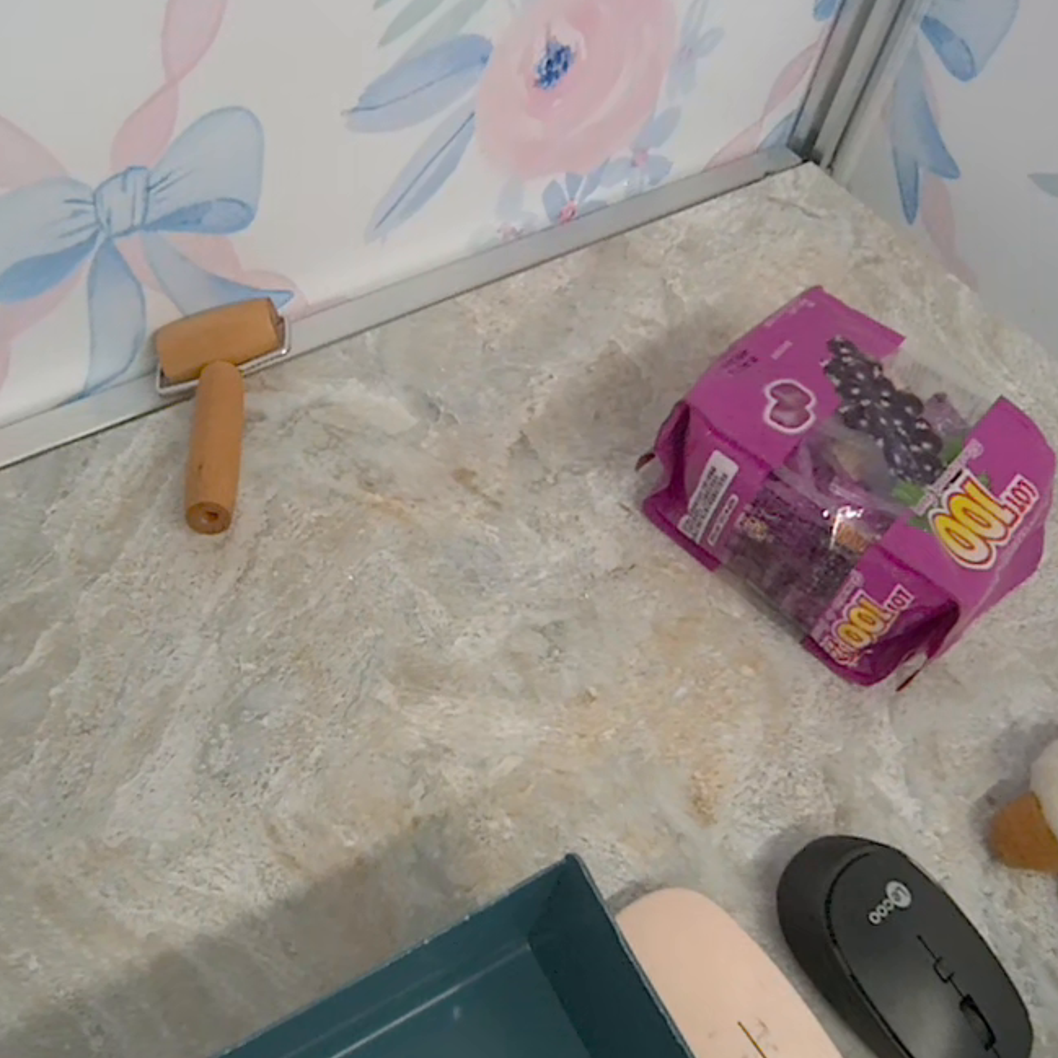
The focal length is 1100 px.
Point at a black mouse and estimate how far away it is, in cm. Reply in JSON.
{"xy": [882, 936], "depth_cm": 38.8}
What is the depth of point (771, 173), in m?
0.733
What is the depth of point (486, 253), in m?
0.625
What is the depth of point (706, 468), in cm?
48.2
